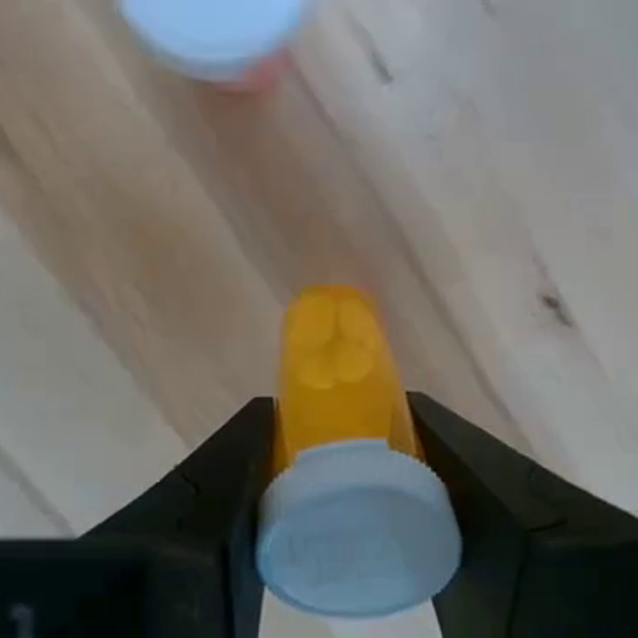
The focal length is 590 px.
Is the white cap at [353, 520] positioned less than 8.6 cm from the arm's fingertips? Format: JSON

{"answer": true}

